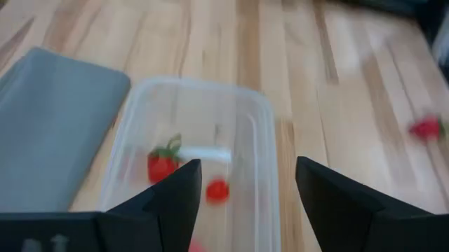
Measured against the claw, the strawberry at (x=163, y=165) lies left.
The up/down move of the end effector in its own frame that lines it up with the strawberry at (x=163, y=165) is 52 mm down.
